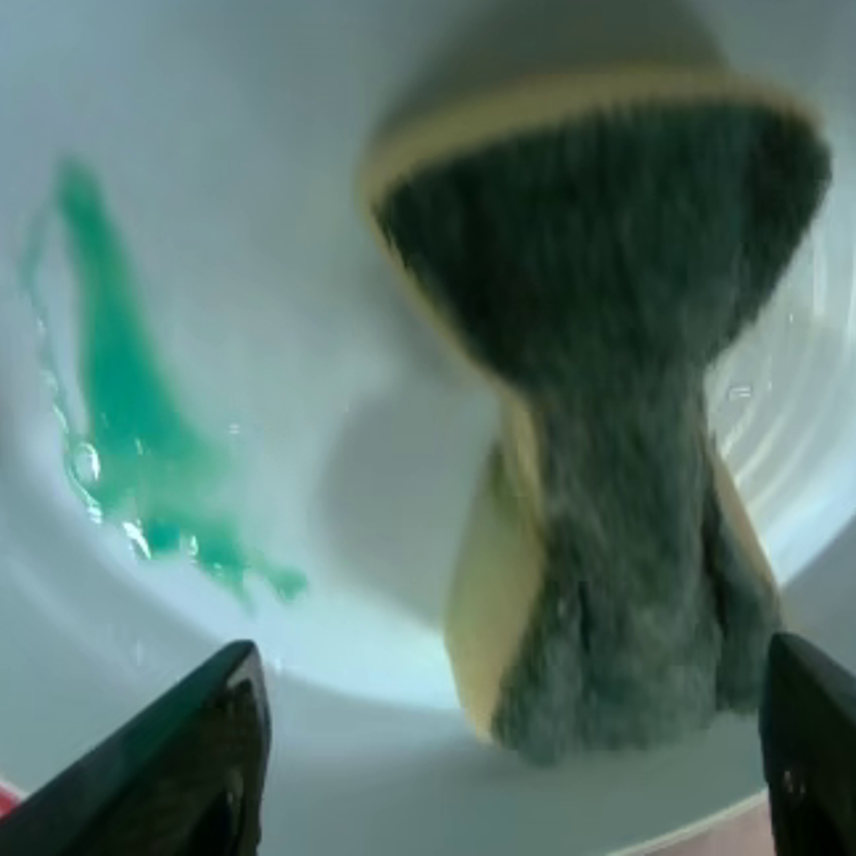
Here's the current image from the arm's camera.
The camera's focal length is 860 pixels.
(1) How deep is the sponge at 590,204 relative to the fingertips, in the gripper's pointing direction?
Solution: ~1.7cm
